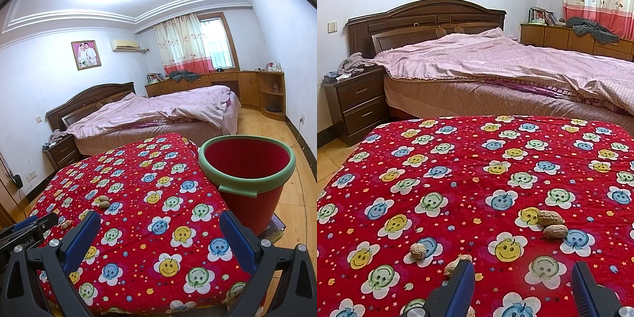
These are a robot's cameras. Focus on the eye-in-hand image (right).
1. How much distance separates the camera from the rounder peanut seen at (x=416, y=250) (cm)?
22.7
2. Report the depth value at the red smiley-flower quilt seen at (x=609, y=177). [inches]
12.8
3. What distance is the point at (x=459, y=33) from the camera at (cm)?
249.7
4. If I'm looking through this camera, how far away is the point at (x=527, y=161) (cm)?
37.1
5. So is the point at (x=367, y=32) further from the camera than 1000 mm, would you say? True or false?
True
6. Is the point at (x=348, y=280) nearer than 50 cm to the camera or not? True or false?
True
